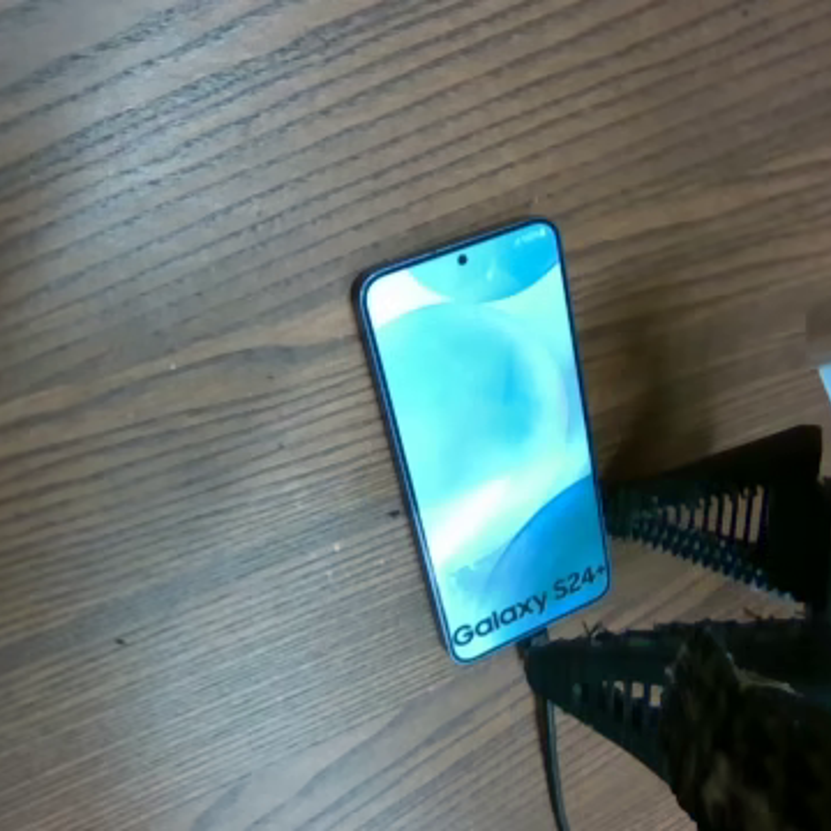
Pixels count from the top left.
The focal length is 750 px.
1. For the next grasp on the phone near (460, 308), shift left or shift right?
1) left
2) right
2
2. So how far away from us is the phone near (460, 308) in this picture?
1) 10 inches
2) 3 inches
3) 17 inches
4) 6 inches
1
